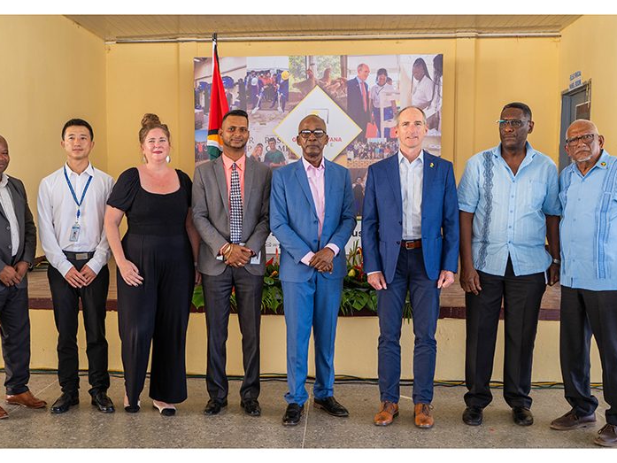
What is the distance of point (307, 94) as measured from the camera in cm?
836

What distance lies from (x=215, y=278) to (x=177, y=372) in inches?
24.6

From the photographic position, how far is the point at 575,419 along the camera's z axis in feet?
12.4

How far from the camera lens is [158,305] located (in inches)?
156

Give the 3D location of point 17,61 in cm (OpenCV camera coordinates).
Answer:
(-289, -169, 654)

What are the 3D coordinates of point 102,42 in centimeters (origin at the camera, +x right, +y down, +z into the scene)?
(-275, -253, 880)

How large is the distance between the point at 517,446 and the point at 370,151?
17.3ft

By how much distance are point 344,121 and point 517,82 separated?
2.33 meters

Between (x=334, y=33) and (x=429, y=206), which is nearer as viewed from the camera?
(x=429, y=206)

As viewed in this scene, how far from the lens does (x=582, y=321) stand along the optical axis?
3.69 m

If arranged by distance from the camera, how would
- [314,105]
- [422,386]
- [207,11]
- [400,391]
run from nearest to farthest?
[207,11], [422,386], [400,391], [314,105]

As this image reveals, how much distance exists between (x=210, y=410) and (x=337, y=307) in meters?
0.98

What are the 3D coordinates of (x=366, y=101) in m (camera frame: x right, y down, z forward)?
(0.73, -1.63, 8.31)

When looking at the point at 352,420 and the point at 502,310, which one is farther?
the point at 502,310

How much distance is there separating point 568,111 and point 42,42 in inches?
247

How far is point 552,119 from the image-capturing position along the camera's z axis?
28.2 ft

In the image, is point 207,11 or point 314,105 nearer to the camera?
point 207,11

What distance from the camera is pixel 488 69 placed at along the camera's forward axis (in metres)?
8.59

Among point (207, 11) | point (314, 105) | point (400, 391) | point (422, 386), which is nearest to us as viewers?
point (207, 11)

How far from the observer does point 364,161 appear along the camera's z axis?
838 cm

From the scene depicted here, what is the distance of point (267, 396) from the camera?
4368 mm

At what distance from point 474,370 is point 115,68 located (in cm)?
687

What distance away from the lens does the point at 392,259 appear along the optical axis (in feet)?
12.1
